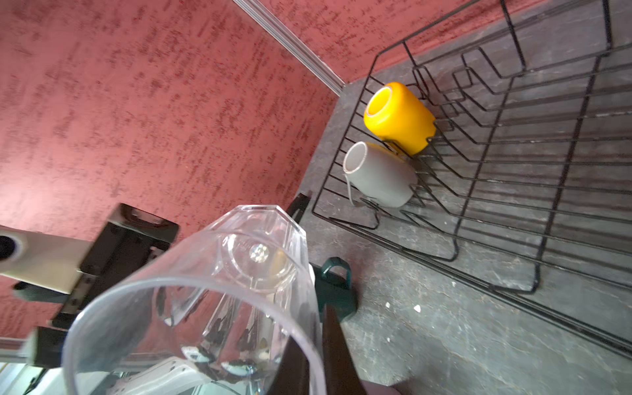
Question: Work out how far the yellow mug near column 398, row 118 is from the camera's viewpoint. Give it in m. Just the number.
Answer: 0.342

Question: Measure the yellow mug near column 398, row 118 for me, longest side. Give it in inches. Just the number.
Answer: 4.6

